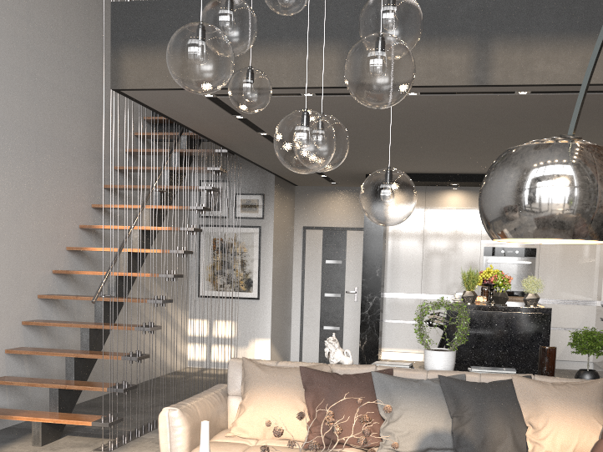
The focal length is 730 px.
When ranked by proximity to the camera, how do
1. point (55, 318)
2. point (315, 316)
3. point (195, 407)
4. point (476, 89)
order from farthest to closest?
point (315, 316) → point (55, 318) → point (476, 89) → point (195, 407)

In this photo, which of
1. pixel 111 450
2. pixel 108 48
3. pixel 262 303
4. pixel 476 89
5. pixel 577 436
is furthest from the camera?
pixel 262 303

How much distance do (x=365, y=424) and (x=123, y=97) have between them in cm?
639

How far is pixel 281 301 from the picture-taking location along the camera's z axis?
1043 cm

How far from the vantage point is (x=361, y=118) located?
614 cm

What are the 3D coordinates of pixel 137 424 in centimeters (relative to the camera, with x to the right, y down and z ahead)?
(-145, 174, 633)

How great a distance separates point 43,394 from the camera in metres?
6.62

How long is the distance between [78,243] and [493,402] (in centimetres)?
471

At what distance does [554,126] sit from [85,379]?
4.42 m

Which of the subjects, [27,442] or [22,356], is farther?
[22,356]

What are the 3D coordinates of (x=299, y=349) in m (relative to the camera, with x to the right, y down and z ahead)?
(-0.03, 1.86, 10.98)

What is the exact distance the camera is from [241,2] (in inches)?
115

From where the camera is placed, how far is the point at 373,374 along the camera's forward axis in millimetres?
4333

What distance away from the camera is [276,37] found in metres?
5.25

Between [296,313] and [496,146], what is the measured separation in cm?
482

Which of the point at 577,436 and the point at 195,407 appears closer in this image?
the point at 577,436

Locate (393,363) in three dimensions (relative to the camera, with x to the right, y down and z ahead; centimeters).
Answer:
(63, 93, 490)

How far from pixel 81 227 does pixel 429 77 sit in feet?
12.8

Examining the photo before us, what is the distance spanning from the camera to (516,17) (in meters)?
4.90

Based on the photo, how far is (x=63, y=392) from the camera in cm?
579

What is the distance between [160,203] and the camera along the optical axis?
7.70 meters

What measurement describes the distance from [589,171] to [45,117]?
6.13m

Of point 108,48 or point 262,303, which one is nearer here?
point 108,48
